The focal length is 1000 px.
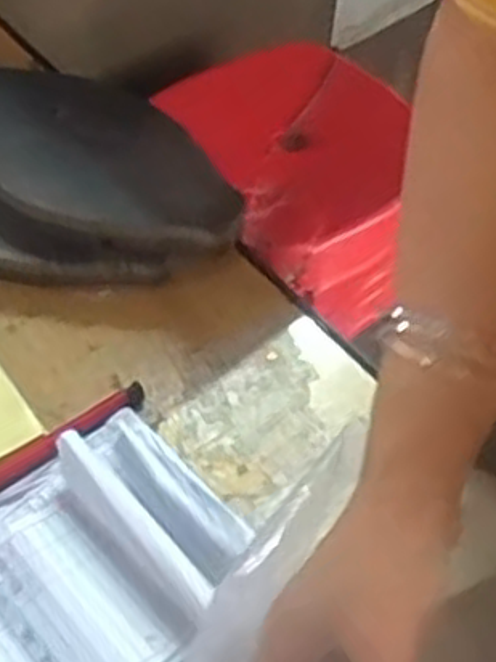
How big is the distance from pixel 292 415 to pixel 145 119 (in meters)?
0.212

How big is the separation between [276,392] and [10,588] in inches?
6.82

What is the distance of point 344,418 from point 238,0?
79.8 cm

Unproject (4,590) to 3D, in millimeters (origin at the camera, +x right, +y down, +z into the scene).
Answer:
(-108, 114, 465)

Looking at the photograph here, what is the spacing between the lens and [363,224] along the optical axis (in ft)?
3.078

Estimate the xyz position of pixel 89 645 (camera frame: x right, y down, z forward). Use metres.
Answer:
(-0.068, 0.135, 0.456)

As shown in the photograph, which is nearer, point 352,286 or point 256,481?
point 256,481

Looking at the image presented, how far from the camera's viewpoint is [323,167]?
3.265 feet

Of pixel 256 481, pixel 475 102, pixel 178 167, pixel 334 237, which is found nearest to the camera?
pixel 475 102

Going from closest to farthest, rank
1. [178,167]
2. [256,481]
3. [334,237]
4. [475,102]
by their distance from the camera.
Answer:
1. [475,102]
2. [256,481]
3. [178,167]
4. [334,237]

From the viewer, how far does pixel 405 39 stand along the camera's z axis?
1573 millimetres

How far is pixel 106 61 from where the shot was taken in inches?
44.24

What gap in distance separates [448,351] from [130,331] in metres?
0.234

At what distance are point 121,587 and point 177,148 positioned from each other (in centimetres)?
25.6

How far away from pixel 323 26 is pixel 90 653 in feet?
3.489

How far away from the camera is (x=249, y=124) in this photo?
101.6cm

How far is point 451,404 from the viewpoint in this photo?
1.296ft

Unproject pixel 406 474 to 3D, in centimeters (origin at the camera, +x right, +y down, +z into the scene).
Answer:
(6.1, 5.5, 39.3)

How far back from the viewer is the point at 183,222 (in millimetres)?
557

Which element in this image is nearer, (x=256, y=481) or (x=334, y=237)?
(x=256, y=481)

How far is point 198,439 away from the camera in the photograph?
0.541 meters

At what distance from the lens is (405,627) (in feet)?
1.263

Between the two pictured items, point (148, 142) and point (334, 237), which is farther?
point (334, 237)
